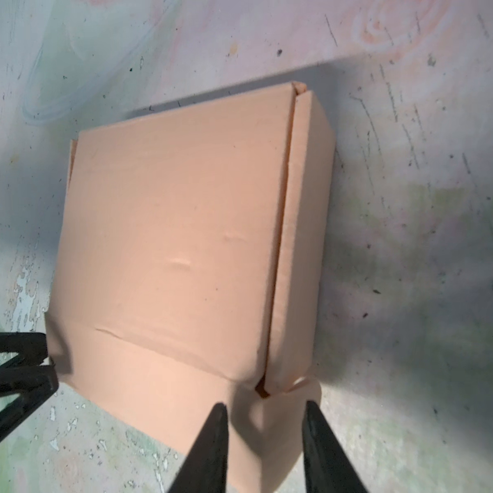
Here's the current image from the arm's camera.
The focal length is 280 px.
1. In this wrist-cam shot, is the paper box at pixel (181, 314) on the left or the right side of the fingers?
left
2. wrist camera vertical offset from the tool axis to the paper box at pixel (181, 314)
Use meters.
0.018 up
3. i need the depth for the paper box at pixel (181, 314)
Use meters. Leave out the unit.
0.112
